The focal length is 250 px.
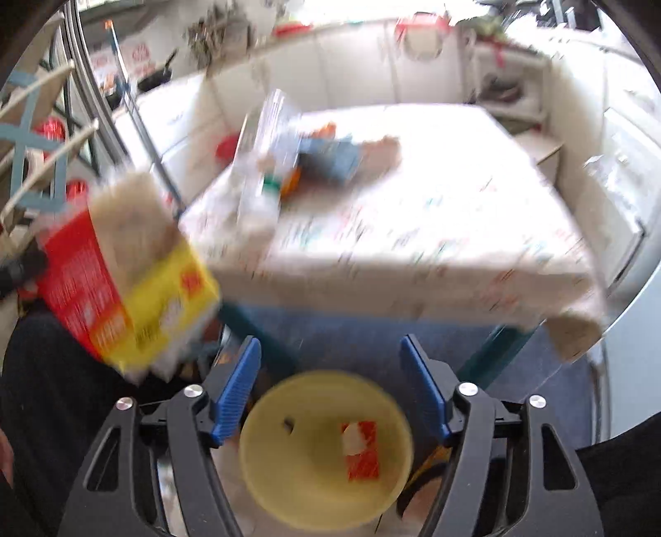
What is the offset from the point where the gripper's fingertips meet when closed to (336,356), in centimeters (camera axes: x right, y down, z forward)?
(1.3, 15.7, 47.2)

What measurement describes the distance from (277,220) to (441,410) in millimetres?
237

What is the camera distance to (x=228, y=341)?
686 millimetres

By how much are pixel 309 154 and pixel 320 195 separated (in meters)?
0.049

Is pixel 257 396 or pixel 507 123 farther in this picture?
pixel 507 123

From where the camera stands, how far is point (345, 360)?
0.588 meters

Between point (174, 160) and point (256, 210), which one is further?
point (174, 160)

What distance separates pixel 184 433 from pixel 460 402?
0.086 metres

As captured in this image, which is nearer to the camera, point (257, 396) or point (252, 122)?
point (252, 122)

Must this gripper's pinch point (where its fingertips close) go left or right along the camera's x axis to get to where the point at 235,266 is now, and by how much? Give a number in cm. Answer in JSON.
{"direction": "left", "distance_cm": 9.1}

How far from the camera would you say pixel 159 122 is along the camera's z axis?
92.8 cm

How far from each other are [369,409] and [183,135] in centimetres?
156.1

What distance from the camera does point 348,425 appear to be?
0.395 metres

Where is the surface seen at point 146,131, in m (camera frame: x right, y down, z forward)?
(-0.606, -0.478, 0.566)

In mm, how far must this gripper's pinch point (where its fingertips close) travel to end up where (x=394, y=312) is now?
73

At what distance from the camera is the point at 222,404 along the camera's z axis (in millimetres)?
70

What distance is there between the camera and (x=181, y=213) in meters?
0.797

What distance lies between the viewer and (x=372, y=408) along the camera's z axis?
295mm

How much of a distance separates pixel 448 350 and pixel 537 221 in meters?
0.435

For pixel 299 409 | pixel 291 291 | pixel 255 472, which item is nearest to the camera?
pixel 291 291

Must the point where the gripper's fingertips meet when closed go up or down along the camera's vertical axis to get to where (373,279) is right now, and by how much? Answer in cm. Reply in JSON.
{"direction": "up", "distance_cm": 3.4}

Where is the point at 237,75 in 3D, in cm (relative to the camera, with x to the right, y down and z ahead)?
(-56.3, -122.5, 110.7)

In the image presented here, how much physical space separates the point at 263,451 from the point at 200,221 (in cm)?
35.6

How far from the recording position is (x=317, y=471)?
37.9 cm

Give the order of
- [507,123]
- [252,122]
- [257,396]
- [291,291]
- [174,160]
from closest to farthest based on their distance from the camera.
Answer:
[291,291] < [252,122] < [257,396] < [507,123] < [174,160]

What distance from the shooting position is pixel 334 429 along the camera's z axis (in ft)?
1.381

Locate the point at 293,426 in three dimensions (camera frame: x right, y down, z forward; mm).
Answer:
(-66, 272, 403)
